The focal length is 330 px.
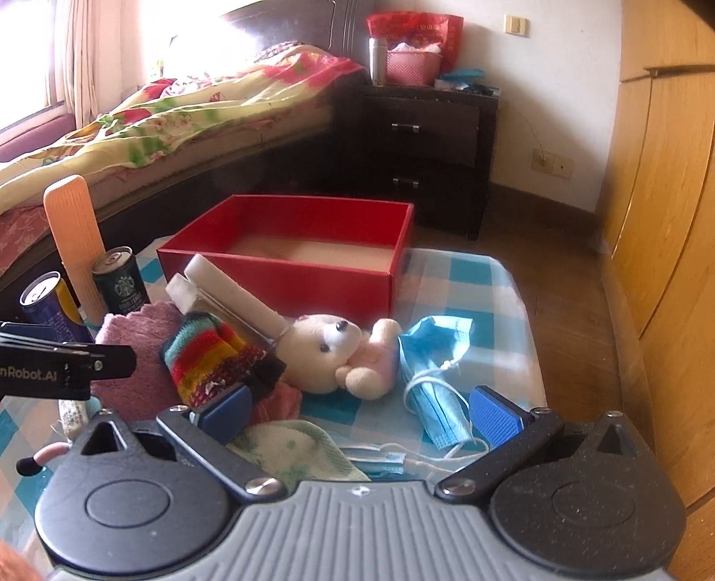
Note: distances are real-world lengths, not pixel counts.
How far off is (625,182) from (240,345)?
43.29 inches

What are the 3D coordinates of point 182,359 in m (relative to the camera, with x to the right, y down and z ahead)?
(-0.110, 0.030, 0.184)

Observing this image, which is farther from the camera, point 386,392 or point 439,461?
point 386,392

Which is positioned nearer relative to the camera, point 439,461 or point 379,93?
point 439,461

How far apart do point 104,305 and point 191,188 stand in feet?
1.436

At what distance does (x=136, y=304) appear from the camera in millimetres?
301

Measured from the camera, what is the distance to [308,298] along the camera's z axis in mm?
327

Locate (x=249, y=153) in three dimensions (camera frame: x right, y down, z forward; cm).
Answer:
(-29.2, -41.1, 77.1)

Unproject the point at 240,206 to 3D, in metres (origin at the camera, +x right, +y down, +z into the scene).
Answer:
(-0.187, -0.162, 0.478)

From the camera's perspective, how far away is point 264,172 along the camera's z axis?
84.2 cm

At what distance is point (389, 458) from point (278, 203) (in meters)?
0.391

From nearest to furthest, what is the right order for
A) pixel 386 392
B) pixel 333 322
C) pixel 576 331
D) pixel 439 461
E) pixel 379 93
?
pixel 439 461 < pixel 386 392 < pixel 333 322 < pixel 576 331 < pixel 379 93

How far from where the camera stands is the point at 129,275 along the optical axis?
283mm

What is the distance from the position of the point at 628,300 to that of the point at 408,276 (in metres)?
0.626

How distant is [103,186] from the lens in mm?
443

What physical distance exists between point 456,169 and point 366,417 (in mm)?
899

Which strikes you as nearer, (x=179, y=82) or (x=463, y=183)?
(x=463, y=183)

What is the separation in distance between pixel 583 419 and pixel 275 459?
0.600 meters

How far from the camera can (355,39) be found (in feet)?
3.293

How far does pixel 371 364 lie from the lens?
0.253m

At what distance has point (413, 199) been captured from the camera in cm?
107.4

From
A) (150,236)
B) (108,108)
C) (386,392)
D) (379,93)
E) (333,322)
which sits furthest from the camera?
(108,108)

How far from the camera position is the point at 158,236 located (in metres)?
0.614
